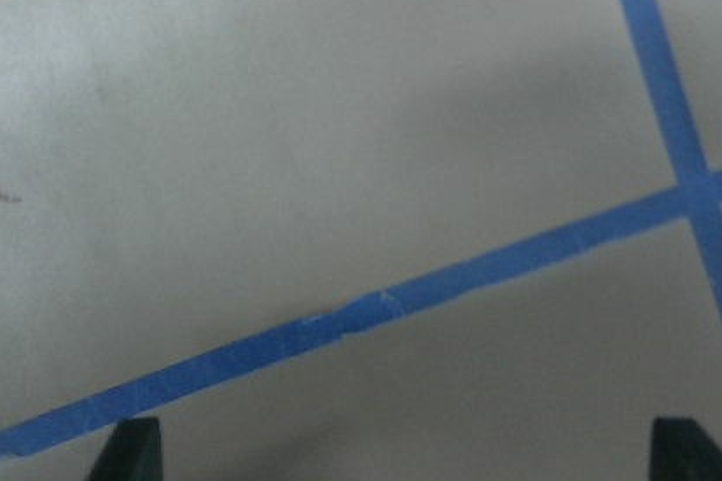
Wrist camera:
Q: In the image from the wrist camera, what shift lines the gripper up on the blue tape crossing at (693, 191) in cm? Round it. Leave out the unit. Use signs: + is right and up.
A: [9, 4]
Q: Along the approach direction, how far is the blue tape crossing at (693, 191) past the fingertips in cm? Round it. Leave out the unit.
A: 8
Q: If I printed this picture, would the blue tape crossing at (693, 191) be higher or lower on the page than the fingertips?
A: higher
